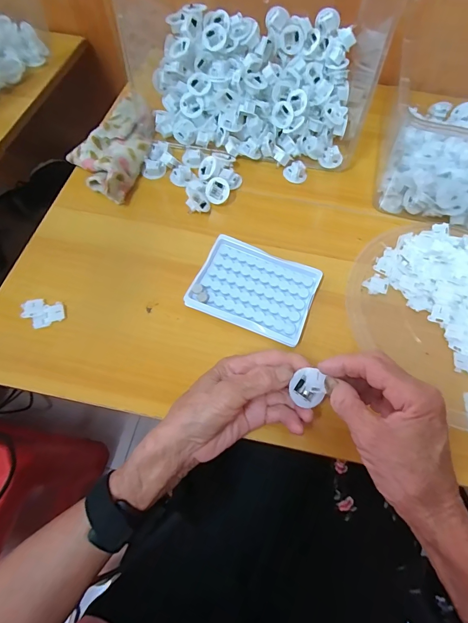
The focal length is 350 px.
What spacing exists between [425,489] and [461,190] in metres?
0.334

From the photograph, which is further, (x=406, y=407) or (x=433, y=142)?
(x=433, y=142)

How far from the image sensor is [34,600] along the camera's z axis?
26.5cm

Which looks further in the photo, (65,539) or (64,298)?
(64,298)

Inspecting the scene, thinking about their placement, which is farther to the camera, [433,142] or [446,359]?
[433,142]

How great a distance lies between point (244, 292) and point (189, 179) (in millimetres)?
179

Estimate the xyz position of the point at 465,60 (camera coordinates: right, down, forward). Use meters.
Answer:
(0.356, -0.388, 0.485)

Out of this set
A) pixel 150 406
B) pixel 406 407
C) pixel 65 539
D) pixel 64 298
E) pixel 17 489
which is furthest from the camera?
pixel 17 489

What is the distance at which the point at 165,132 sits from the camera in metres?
0.458

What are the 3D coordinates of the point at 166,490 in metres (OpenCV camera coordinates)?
(-0.054, 0.142, 0.294)

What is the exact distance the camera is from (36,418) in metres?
0.765

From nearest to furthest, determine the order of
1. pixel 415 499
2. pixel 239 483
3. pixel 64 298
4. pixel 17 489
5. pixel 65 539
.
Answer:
pixel 415 499
pixel 65 539
pixel 64 298
pixel 239 483
pixel 17 489

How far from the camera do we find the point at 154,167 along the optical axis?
0.439m

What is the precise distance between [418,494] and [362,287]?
221 millimetres

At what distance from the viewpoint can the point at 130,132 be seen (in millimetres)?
448

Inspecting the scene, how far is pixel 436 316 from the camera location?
0.366 m

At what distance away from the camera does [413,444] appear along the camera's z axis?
227 mm

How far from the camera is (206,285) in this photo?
1.249 ft

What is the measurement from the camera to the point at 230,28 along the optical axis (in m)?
0.418

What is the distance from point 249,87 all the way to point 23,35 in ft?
1.210

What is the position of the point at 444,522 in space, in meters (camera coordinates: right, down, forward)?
(0.129, 0.128, 0.215)

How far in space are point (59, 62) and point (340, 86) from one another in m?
0.424

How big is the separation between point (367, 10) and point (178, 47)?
0.239 m
